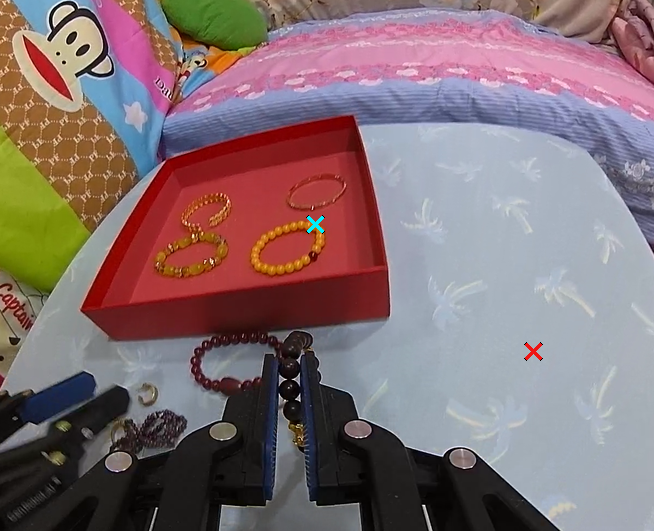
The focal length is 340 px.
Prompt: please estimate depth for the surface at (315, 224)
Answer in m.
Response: Depth: 0.295 meters.

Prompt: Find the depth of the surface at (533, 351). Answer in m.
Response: Roughly 0.186 meters.

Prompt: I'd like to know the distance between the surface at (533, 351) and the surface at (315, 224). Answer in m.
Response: About 0.203 meters.

